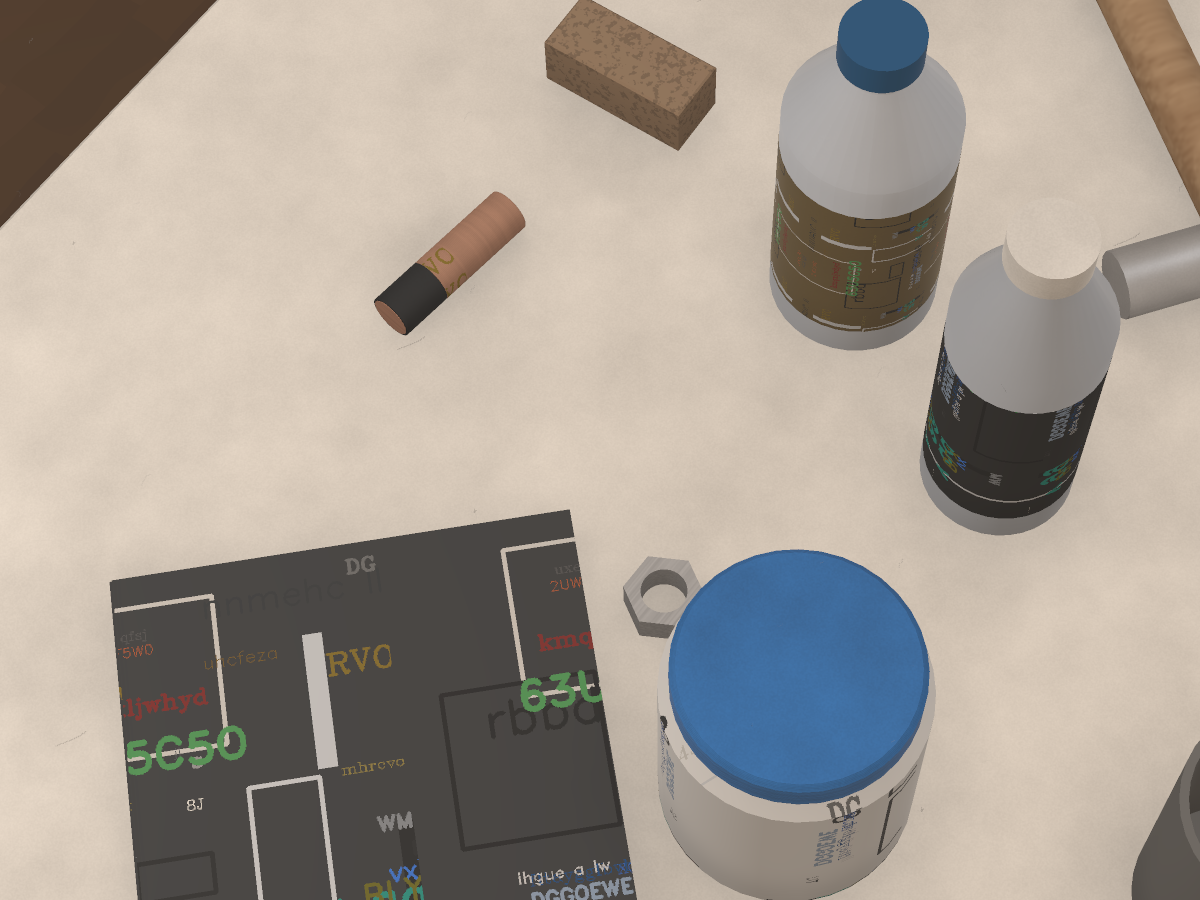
How far is the nut at (651,578) away from the spot at (312,823)? -> roughly 15.1 cm
From the spot at (1111,155), how far is the spot at (1031,556)? -> roughly 17.7 cm
Let me know the depth of the bottle at (1020,372). -> roughly 89.1 cm
How far are the battery at (450,263) and the bottle at (1020,372) from each other? -> roughly 24.5 cm
Any idea how far the spot at (607,429) is from the spot at (436,301)? -> roughly 8.2 cm
How far does the camera sit from the battery at (450,263)? -> roughly 103.3 cm
Checking: how far is the nut at (651,578) from my camera right now? -> roughly 98.4 cm
Which has more distance from the camera: the spot at (821,566) or the spot at (607,429)? -> the spot at (607,429)
